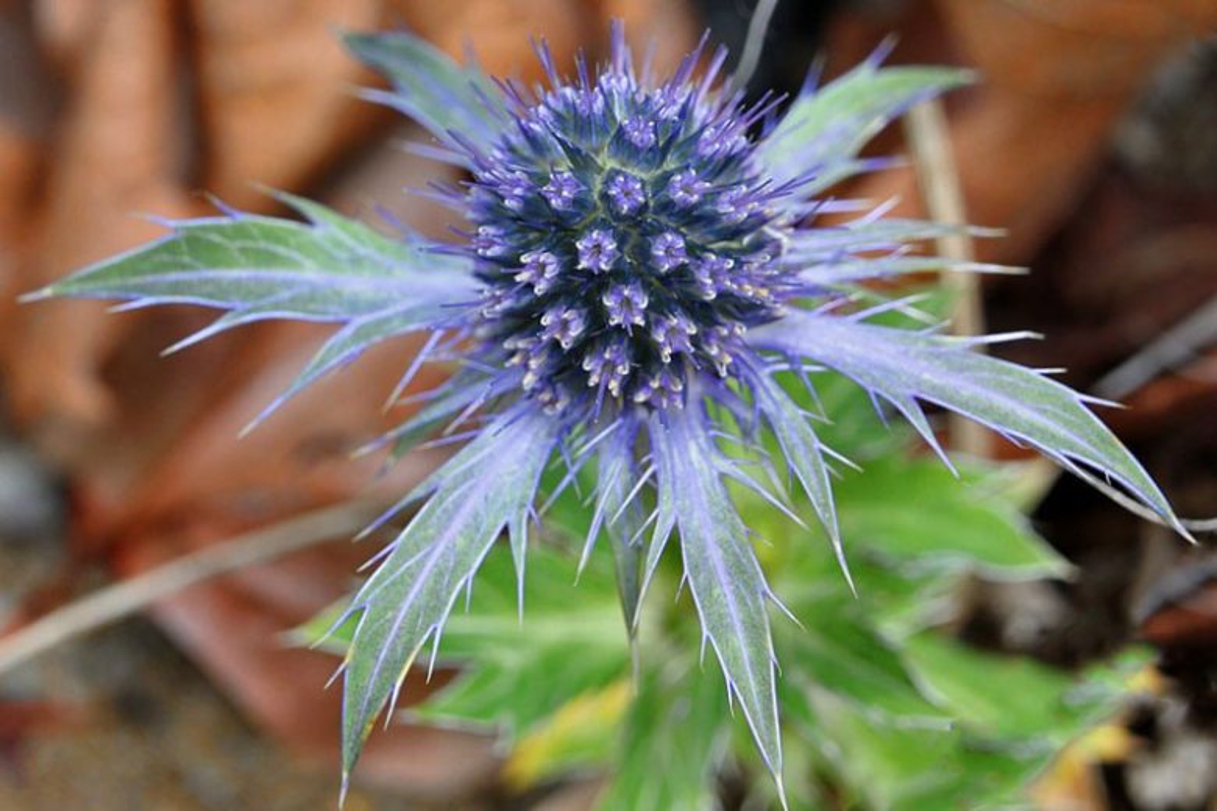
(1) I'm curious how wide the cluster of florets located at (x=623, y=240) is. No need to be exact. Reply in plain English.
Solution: Side to side, the width of the cluster of florets located at (x=623, y=240) is about 2 centimetres.
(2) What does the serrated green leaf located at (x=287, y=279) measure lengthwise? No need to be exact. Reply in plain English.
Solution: The longest visible dimension of the serrated green leaf located at (x=287, y=279) is 3 centimetres.
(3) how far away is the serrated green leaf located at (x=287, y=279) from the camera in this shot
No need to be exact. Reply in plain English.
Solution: Seen from the camera, the serrated green leaf located at (x=287, y=279) lies at a depth of 12 centimetres.
